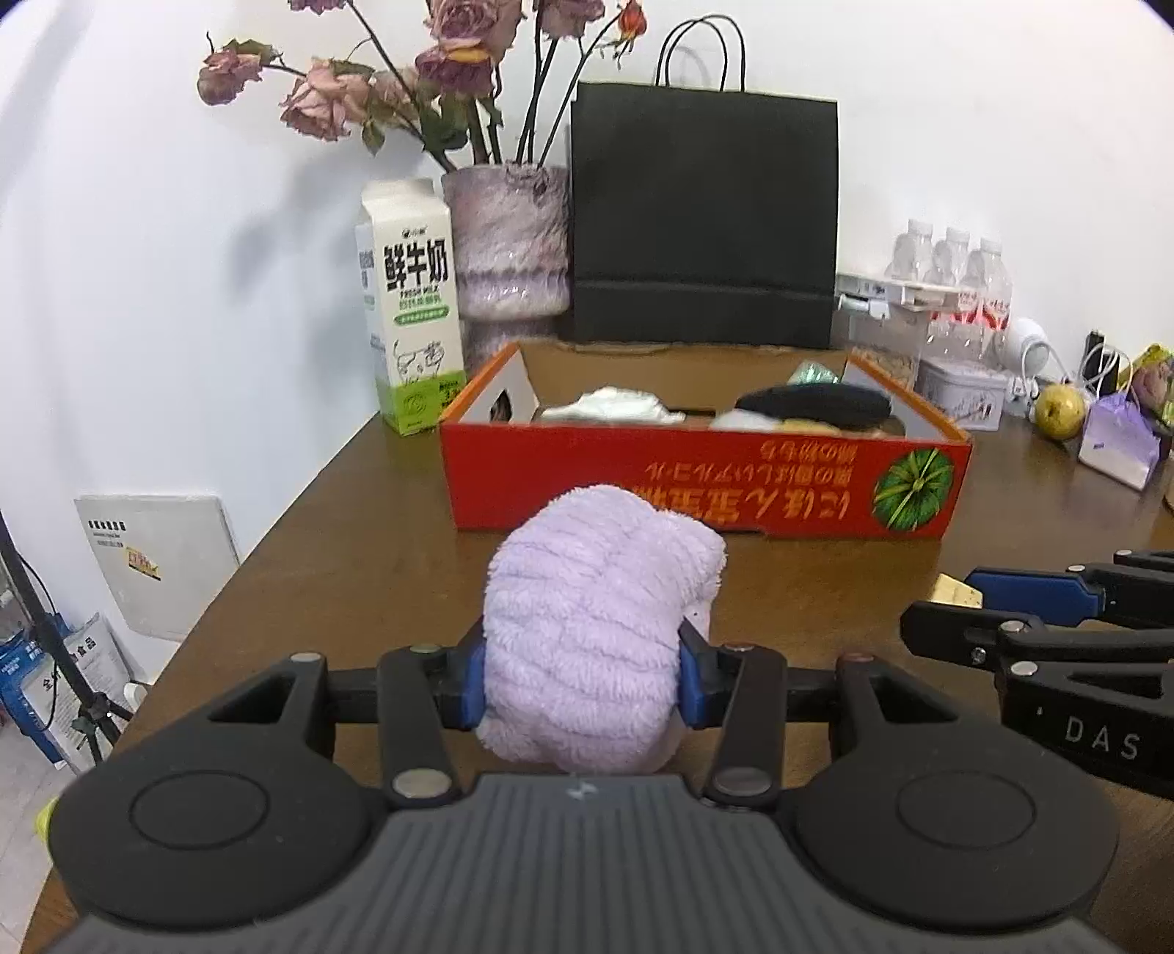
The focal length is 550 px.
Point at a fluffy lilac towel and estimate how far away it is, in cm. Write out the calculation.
Pixel: (595, 610)
Edge pixels: (483, 606), (679, 651)
Apparent span = √((679 − 483)² + (651 − 606)²) = 201 px
True span ≈ 4.8 cm
Depth = focal length × true span ÷ apparent span = 550 × 4.8 ÷ 201 = 13.1 cm
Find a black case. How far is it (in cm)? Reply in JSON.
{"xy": [811, 404], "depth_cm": 32.7}
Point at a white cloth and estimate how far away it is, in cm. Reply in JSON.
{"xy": [610, 408], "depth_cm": 34.8}
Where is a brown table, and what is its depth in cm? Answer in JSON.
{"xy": [331, 529], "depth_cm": 33.7}
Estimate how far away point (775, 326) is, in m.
0.488
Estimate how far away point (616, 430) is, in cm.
29.1
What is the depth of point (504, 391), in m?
0.431
